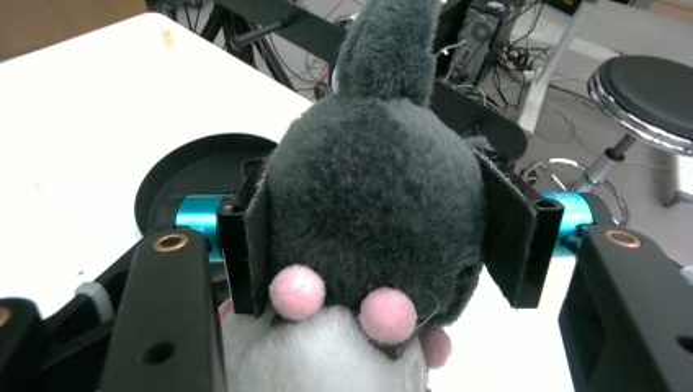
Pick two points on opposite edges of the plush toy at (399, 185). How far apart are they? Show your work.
Actual size ≈ 5.4 cm
Opposite edges: (268, 167), (483, 198)
Apparent size = √((483 - 268)² + (198 - 167)²) = 217 px
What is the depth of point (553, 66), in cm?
147.4
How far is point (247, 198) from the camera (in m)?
0.082
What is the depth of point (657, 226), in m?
1.186
